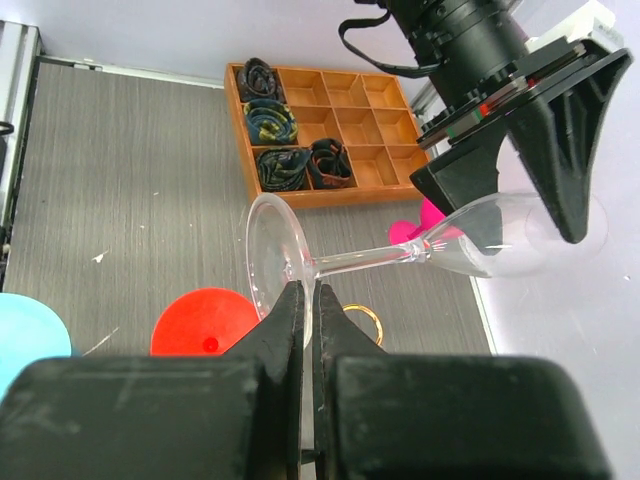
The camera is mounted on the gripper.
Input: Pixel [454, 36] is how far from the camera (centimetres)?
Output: 23.5
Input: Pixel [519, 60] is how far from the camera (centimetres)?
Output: 21.6
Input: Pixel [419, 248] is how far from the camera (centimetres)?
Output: 19.7
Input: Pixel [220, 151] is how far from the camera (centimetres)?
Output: 64.2
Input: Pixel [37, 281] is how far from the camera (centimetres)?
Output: 47.9
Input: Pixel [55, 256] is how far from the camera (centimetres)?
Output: 49.7
